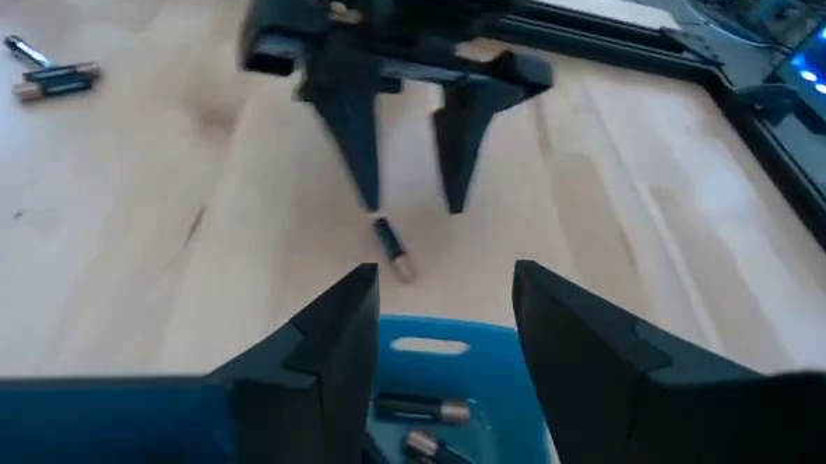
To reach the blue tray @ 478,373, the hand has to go right.
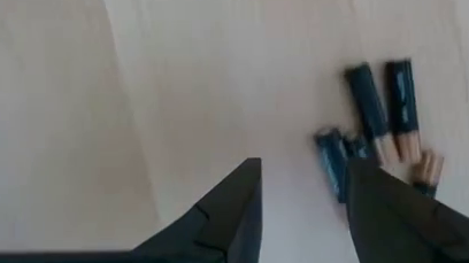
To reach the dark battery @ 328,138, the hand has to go right.
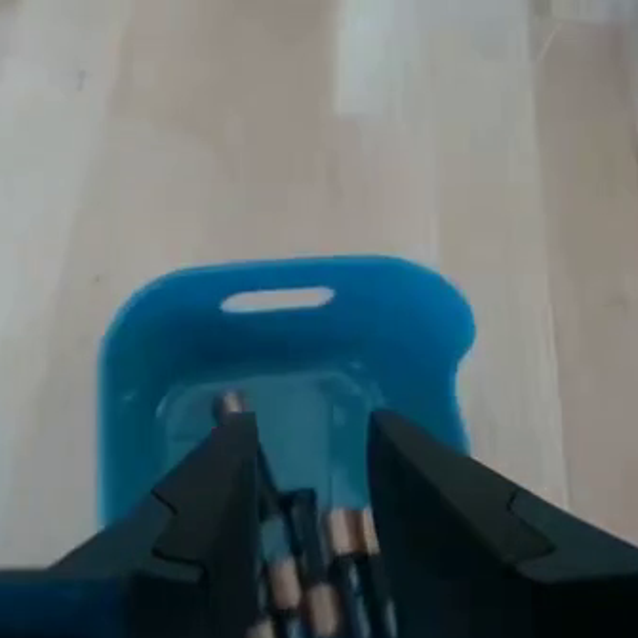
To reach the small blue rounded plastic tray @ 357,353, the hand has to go right.
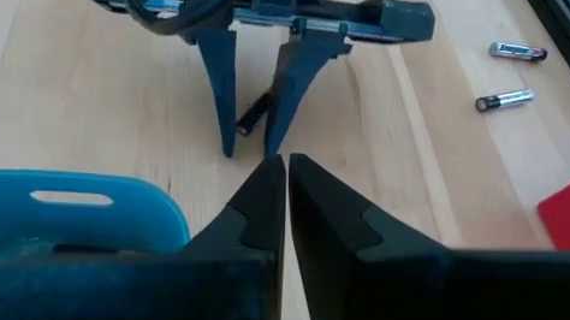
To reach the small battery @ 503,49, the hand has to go right.
